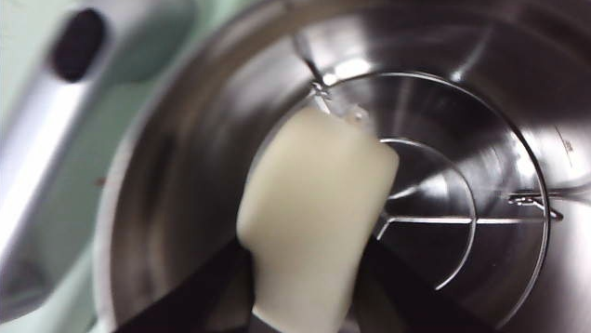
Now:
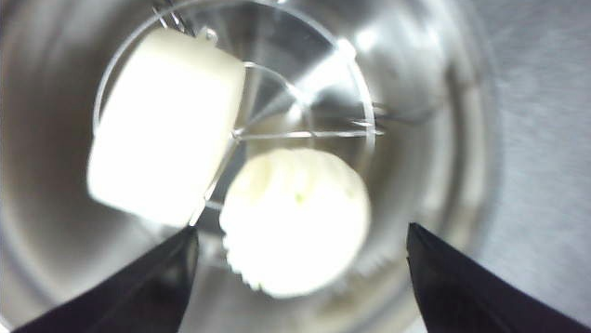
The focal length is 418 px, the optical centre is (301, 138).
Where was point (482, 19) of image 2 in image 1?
out of view
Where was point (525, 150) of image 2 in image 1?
out of view
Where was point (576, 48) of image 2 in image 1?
out of view
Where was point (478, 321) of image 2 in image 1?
on the gripper
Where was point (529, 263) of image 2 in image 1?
out of view
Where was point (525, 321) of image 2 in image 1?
on the gripper
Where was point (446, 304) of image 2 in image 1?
on the gripper
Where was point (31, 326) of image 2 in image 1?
on the gripper
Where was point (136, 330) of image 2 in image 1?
on the gripper
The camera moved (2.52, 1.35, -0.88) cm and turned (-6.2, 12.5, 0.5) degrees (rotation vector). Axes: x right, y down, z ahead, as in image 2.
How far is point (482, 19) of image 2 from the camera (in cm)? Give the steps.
Match in image 1: out of view, so can't triangulate
Depth by eye ≈ 24.5 cm
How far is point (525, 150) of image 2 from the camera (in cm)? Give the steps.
Match in image 1: out of view, so can't triangulate
Depth by eye ≈ 26.3 cm
